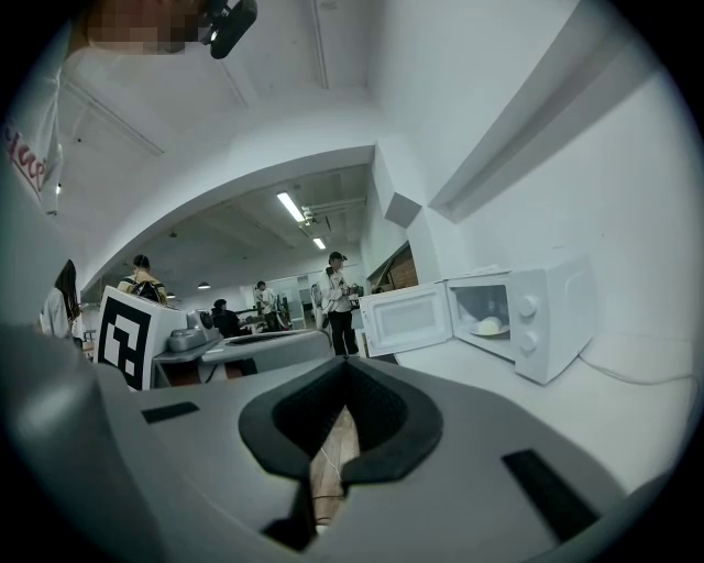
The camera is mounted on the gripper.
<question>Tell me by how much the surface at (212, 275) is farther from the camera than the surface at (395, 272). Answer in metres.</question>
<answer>Roughly 1.66 m farther from the camera.</answer>
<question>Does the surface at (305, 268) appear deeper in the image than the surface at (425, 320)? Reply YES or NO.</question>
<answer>YES</answer>
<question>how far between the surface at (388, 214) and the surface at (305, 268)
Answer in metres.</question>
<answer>I get 3.63 m.</answer>
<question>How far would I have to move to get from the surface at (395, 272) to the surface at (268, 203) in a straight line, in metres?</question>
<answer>I get 2.94 m.</answer>
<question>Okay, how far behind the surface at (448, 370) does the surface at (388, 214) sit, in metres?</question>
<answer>That's about 0.88 m.</answer>
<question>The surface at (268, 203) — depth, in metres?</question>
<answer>3.20 m, roughly.</answer>
